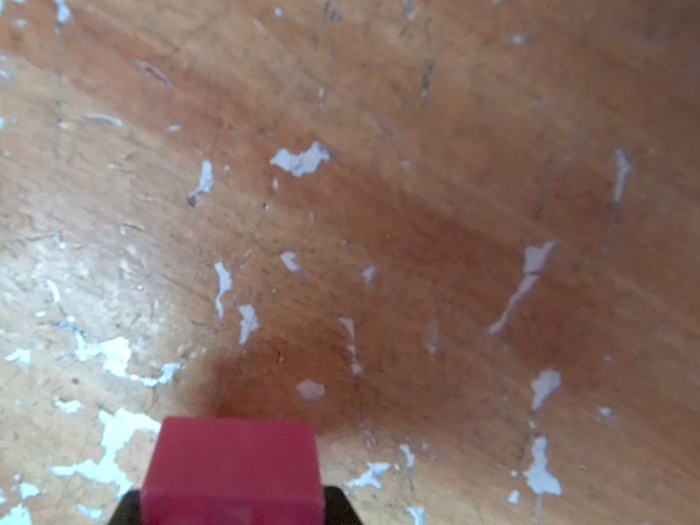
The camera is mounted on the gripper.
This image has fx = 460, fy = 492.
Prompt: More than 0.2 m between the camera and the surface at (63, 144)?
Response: Nope

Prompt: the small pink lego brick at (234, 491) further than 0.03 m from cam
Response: Yep

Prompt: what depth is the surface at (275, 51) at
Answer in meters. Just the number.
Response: 0.09

